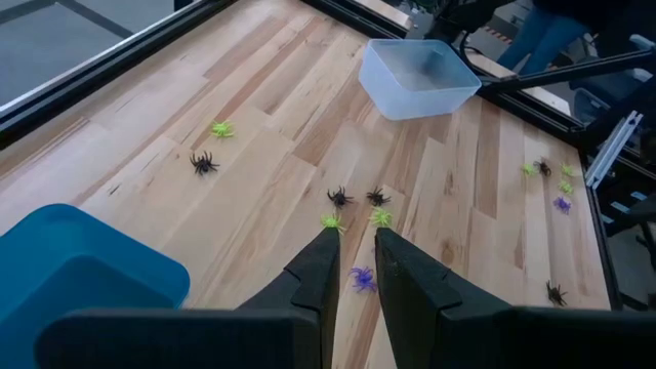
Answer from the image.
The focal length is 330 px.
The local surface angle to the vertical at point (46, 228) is 7°.
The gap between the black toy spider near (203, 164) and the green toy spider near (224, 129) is 3.4 centimeters.
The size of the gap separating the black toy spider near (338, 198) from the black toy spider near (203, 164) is 13.4 centimeters.
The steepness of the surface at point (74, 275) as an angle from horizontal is 1°.
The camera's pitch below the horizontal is 50°.
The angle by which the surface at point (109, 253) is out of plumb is 8°.
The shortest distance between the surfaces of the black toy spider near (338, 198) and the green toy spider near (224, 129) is 14.0 centimeters.
